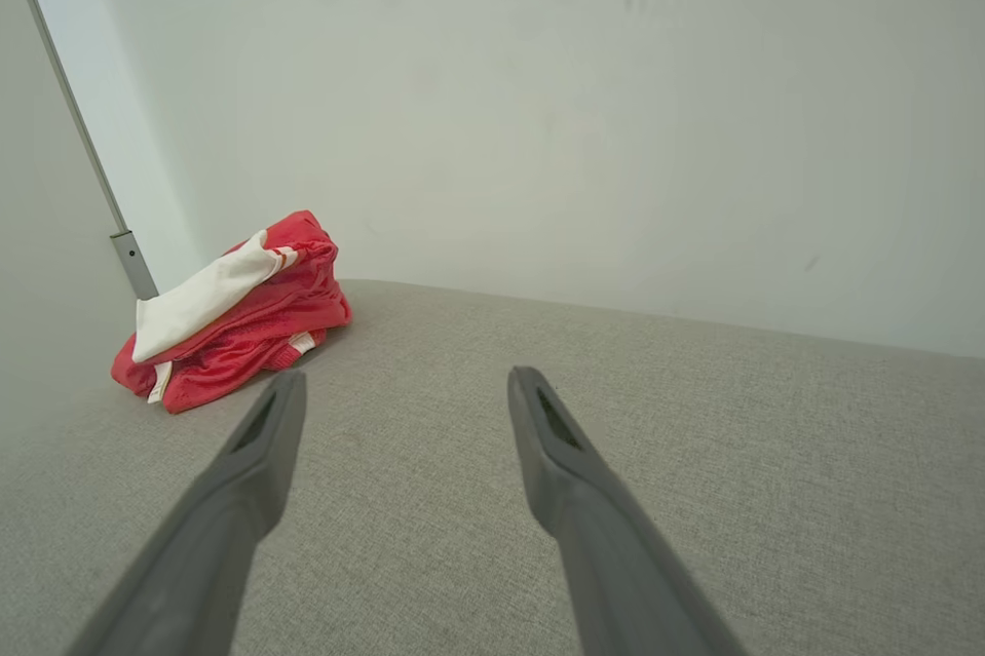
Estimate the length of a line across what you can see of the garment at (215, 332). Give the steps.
Actual size: about 20.2 cm
Edge pixels: (124, 386), (334, 264)
Size in the image = sqrt((334 - 124)^2 + (386 - 264)^2) = 243 px
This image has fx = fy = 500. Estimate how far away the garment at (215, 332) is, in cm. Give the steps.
Depth = focal length * actual size / size in the image = 500 * 20.2 / 243 = 41.6 cm
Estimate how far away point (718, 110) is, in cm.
47.2
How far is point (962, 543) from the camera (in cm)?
17.9
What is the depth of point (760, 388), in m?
0.282
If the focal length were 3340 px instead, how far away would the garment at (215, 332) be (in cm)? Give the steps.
Depth = focal length * actual size / size in the image = 3340 * 20.2 / 243 = 277.6 cm
